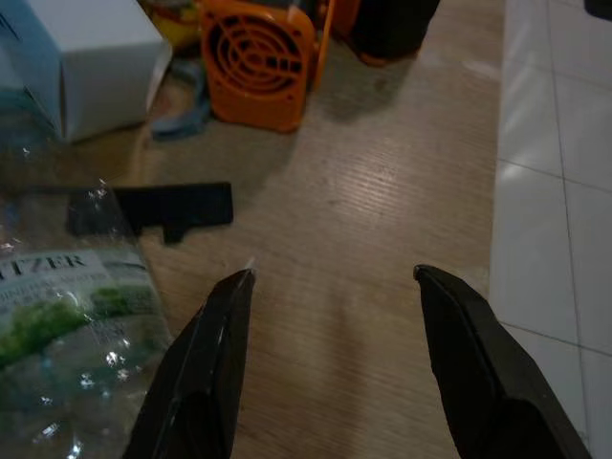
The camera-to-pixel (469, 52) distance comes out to 11.5 inches.
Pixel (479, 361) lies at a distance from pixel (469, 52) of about 11.1 inches.
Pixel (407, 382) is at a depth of 6.7 inches.
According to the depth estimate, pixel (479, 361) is 2.8 inches from the camera.
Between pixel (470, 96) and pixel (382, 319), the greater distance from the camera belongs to pixel (470, 96).
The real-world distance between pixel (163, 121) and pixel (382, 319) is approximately 6.1 inches.
